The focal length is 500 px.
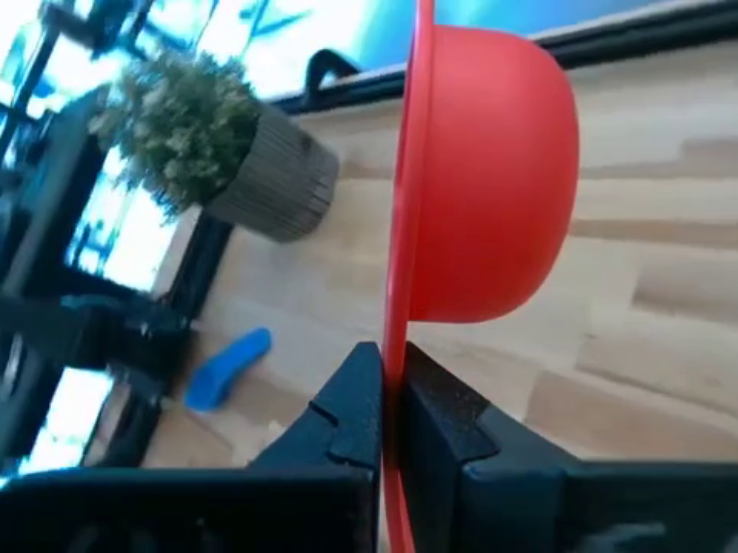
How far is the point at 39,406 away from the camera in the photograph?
0.895m

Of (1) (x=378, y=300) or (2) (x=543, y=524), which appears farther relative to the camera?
(1) (x=378, y=300)

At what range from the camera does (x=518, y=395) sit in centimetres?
34.5

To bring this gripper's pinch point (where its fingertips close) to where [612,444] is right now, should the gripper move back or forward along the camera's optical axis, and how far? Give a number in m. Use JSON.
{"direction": "forward", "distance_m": 0.190}

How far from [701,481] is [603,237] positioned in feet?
1.113

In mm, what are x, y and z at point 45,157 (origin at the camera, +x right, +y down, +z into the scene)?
(-669, -247, 982)

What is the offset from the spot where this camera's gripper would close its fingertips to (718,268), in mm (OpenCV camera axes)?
(196, -24, 186)

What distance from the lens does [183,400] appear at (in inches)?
24.47

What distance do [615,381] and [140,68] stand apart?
0.459 meters

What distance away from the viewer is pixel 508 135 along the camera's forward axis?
0.092 metres

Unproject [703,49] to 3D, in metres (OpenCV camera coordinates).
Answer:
(0.223, -0.152, 0.343)

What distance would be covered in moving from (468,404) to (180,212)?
45.6cm

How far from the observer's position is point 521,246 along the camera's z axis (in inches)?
3.85

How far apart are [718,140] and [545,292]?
139 mm

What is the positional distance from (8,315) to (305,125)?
1.378 ft

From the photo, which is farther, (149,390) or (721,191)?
(149,390)

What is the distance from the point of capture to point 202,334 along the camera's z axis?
0.645 metres

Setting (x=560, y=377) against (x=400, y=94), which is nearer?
(x=560, y=377)

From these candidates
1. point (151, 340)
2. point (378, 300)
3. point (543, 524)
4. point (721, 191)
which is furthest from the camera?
point (151, 340)

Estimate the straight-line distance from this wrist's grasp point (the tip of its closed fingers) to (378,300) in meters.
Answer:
0.350

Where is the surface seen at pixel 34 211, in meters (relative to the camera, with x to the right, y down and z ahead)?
(-0.637, -0.125, 0.903)

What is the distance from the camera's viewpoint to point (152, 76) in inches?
17.02

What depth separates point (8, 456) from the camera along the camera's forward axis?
878 mm

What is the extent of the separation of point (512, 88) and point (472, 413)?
59mm

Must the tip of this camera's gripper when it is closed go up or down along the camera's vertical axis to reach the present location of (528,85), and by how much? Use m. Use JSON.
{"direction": "up", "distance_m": 0.055}

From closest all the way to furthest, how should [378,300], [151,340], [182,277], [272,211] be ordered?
[378,300] < [272,211] < [151,340] < [182,277]

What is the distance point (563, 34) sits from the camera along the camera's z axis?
40.9 cm
